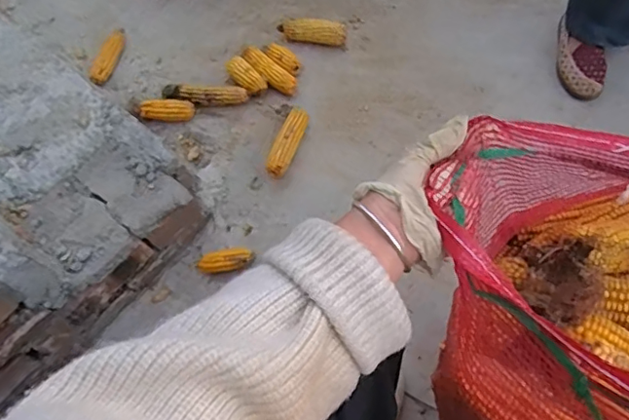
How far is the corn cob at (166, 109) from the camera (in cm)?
116.8
